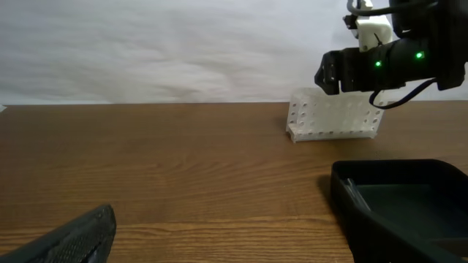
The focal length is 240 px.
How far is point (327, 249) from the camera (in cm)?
26.9
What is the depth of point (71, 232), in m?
0.07
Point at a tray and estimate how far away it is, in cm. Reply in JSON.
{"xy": [402, 204], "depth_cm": 33.0}
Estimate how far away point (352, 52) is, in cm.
34.8
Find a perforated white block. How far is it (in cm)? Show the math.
Location: (333, 116)
Opposite edges: (288, 115), (382, 115)
Apparent size = 382 − 288 = 94 px
Physical size ≈ 18.1 cm
Distance from the camera = focal length × physical size / apparent size = 240 × 18.1 / 94 = 46.2 cm
